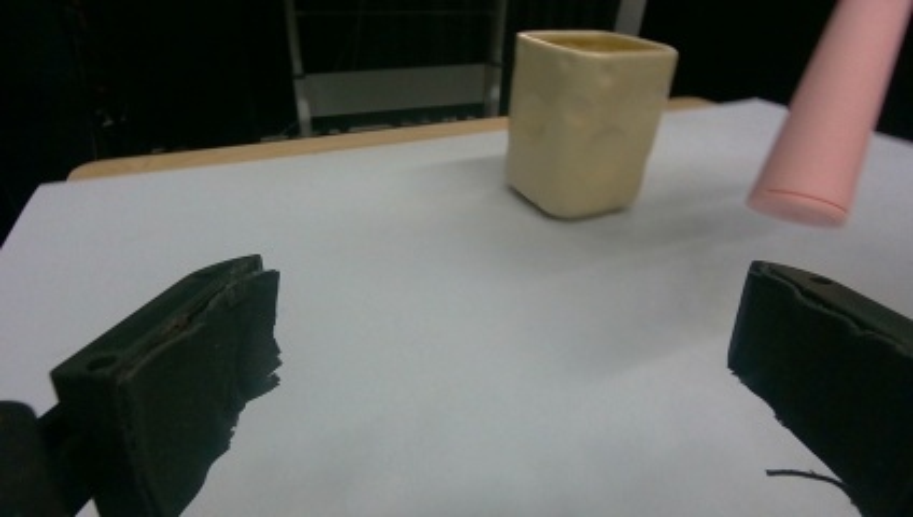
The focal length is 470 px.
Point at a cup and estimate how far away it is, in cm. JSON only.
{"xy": [591, 74], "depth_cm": 26.9}
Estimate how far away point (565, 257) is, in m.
0.29
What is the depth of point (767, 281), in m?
0.08
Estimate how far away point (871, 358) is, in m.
0.07
